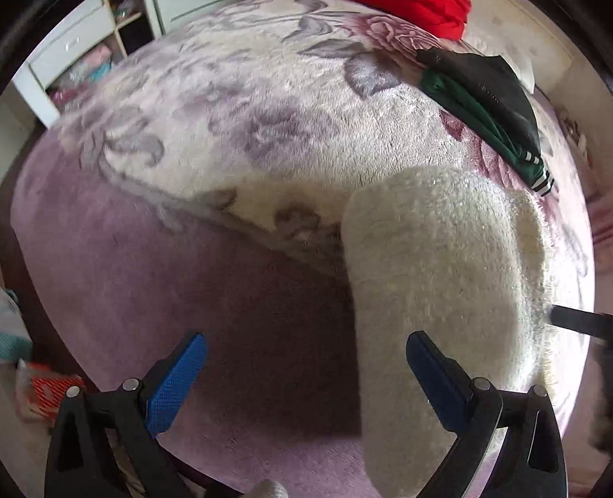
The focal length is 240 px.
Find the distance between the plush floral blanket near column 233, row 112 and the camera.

0.289 m

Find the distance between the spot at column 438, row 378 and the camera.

0.077 m

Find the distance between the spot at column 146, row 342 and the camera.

0.190 m

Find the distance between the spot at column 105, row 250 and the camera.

0.212 m

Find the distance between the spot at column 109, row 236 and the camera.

0.217 m

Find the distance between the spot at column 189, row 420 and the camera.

0.171 m

